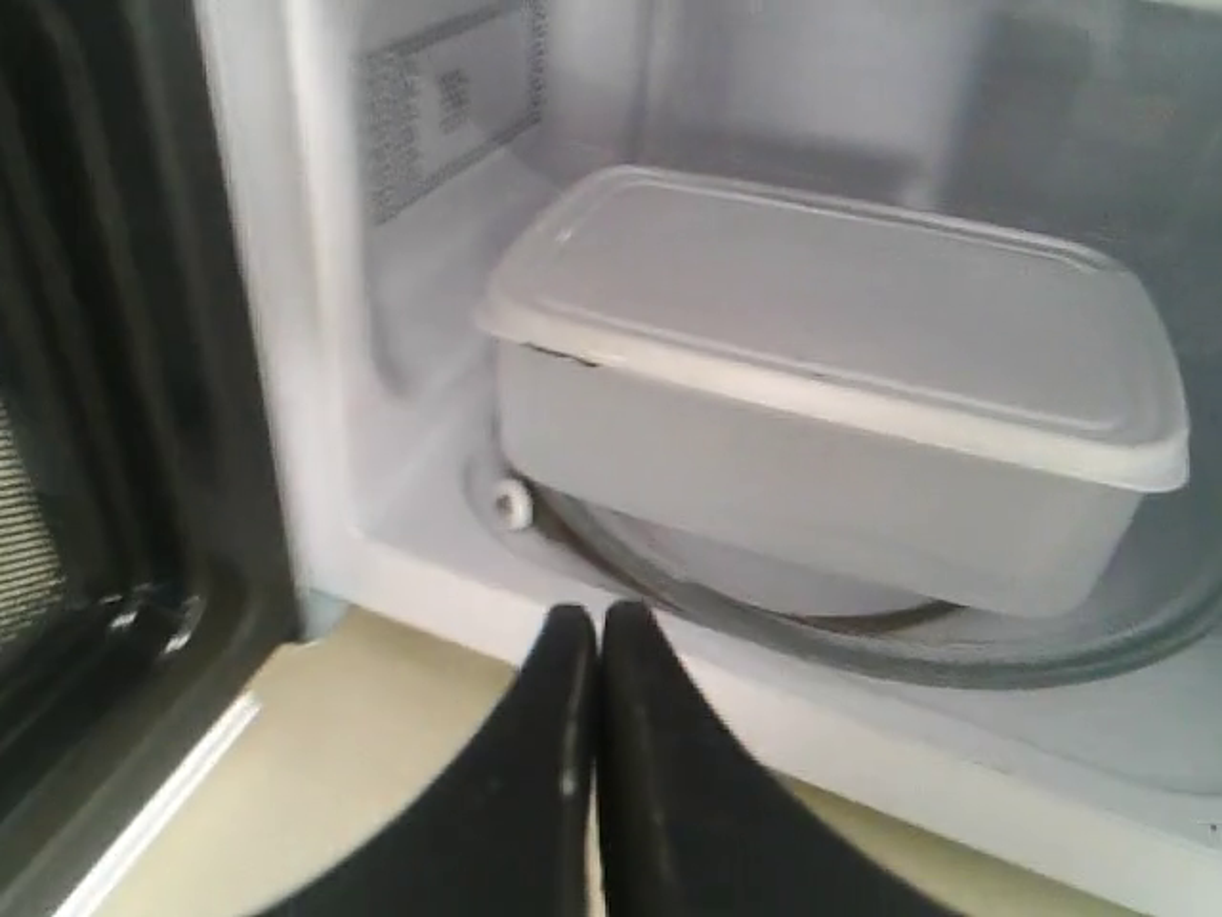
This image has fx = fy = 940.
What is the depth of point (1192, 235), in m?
0.409
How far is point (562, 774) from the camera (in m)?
0.078
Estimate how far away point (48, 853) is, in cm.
20.8
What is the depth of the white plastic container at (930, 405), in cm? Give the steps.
Actual size ≈ 17.8 cm
Opposite edges: (485, 311), (1187, 459)
Apparent size = √((1187 − 485)² + (459 − 311)²) = 717 px
Distance from the camera = focal length × actual size ÷ apparent size = 940 × 17.8 ÷ 717 = 23.3 cm
